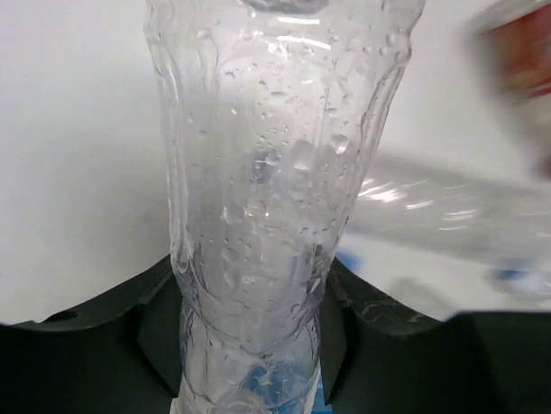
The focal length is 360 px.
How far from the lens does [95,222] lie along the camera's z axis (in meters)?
0.265

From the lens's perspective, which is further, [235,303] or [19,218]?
[19,218]

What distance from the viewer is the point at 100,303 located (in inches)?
3.25

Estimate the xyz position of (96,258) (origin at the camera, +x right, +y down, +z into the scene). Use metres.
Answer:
(-0.140, 0.040, 0.272)

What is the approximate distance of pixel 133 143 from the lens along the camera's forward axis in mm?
257

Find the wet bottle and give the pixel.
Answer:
(261, 200)

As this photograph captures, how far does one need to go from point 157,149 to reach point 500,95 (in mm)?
273

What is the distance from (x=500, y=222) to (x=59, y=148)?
36.3cm

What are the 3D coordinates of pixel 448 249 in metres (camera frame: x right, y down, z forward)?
(0.151, 0.037, 0.311)

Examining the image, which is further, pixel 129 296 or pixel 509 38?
pixel 509 38

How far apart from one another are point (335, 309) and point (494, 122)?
28.1cm

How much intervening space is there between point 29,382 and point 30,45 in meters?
0.266

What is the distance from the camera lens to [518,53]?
0.248 meters

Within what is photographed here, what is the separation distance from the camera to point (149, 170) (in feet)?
0.861

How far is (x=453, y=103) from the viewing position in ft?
0.927

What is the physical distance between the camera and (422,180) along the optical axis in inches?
11.55

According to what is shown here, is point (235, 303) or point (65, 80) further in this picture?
point (65, 80)

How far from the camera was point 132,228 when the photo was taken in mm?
270
